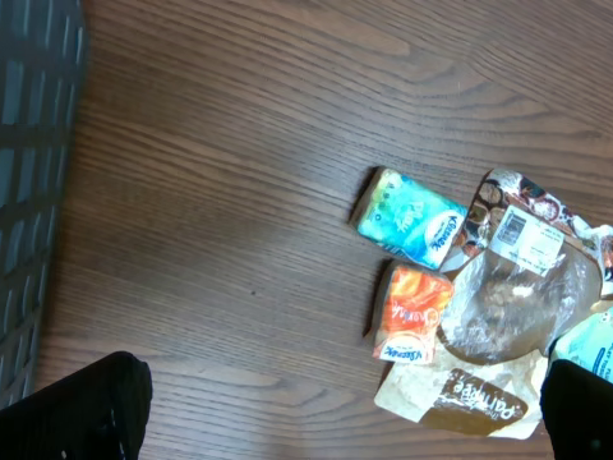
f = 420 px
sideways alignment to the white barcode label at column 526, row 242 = right 6 inches
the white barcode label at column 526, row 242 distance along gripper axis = 9 inches
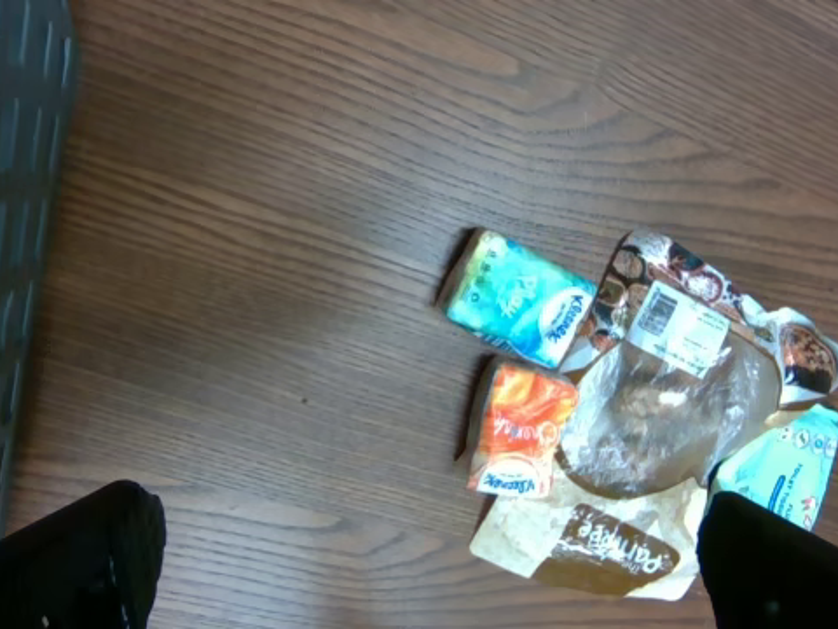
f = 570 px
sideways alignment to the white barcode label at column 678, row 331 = right 6 inches
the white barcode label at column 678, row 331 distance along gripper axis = 9 inches
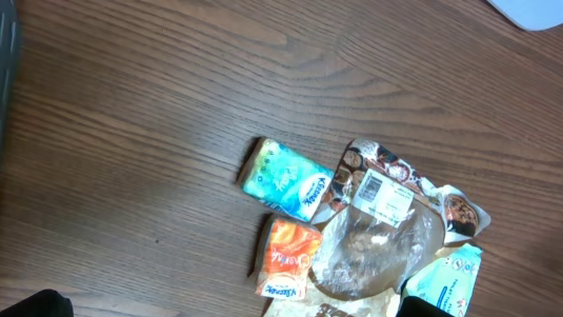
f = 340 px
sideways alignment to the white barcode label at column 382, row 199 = right 6 inches
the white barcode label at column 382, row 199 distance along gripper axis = 9 inches
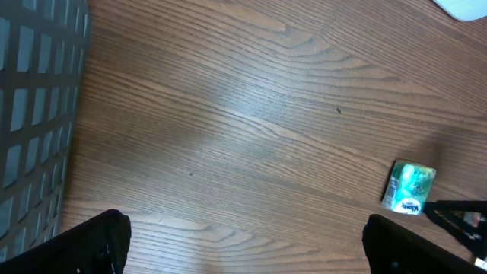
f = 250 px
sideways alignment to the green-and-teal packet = right 10 inches
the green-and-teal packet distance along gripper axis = 9 inches
